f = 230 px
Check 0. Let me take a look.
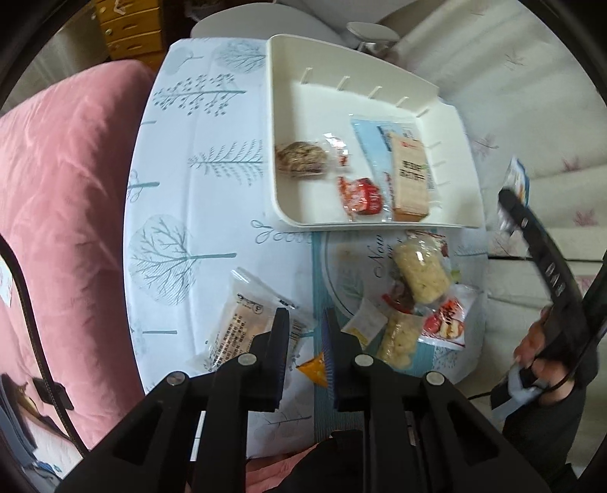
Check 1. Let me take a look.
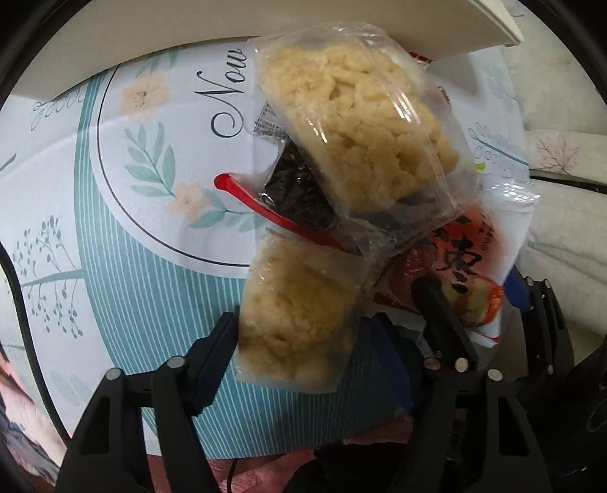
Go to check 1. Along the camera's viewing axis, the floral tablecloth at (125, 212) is 96 mm out.
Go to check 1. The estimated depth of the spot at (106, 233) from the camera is 95 mm.
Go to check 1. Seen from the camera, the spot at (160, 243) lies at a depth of 106 mm.
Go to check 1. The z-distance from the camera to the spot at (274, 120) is 105 mm.
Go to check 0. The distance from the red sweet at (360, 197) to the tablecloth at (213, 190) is 173 mm.
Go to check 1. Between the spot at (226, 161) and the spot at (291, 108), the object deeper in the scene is the spot at (226, 161).
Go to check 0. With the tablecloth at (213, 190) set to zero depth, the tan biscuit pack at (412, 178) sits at 41 mm.
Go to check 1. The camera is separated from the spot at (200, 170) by 103 mm.
